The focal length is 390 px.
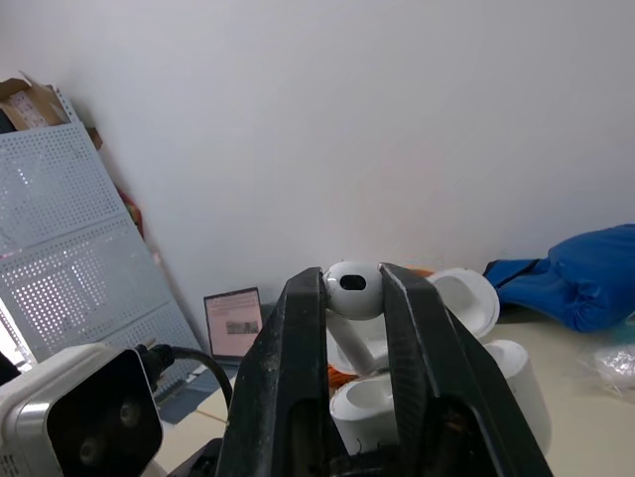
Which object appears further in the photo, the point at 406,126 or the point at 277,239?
the point at 277,239

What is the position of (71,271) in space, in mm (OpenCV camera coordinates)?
(-821, 114, 1289)

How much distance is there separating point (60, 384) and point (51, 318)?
1.36 m

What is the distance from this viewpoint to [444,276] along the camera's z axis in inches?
4.78

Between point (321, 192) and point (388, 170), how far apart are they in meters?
0.17

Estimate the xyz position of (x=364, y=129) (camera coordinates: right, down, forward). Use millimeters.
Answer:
(87, -199, 718)

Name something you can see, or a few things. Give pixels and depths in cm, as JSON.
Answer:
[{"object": "white earbud", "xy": [353, 290], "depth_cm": 9.7}]

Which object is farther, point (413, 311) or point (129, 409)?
point (129, 409)

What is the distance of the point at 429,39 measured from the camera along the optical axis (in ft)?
1.94

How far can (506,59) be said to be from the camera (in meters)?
0.54

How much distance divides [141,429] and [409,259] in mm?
656

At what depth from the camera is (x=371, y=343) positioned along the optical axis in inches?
4.48

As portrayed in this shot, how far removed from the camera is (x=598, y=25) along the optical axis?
0.46 meters

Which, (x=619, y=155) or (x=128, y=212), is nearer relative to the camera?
(x=619, y=155)

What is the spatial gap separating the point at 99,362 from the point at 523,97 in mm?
596

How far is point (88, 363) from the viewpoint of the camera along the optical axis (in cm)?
12.7

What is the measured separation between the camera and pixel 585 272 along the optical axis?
0.44 meters

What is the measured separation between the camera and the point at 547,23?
49.3cm
